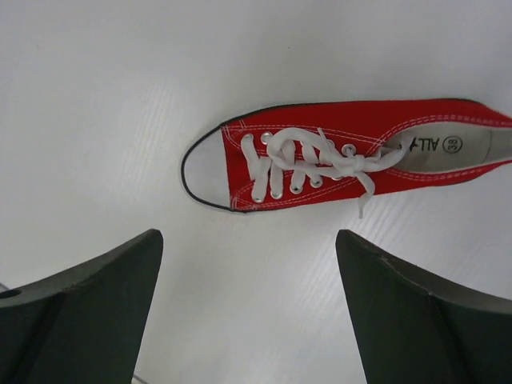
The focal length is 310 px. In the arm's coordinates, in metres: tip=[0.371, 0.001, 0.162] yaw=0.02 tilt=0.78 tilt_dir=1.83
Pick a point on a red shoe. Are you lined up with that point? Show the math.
Red shoe: pixel (362, 150)
Where the gripper would land if lowered vertically: (278, 205)
Offset right in the image ≈ 0.060 m
Offset up in the image ≈ 0.044 m
Image right, in the arm's axes = (cos(yaw), sin(yaw)) = (cos(0.02), sin(0.02)) = (1.000, 0.020)
Image up, in the arm's axes = (-sin(yaw), cos(yaw)) = (-0.020, 1.000)
Move = offset right · image right + offset up · image up = 0.060 · (1.000, 0.020) + 0.044 · (-0.020, 1.000) = (0.059, 0.045) m
Target = tip + move = (0.371, 0.001) + (0.059, 0.045) = (0.430, 0.046) m
Length of the move = √(0.059² + 0.045²) = 0.074 m
Lined up (within 0.02 m)? 0.074 ≥ 0.02, so no
